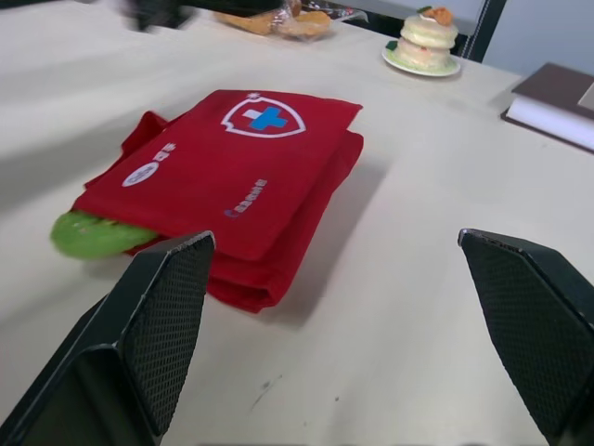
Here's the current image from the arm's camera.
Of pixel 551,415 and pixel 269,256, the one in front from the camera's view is pixel 551,415.
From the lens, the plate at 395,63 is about 528 mm away.
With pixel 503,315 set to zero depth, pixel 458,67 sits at 456 mm.
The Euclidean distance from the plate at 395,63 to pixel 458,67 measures 97 mm.
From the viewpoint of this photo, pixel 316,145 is 258 mm away.
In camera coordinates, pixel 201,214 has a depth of 212 mm.
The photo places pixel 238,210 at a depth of 212 mm.
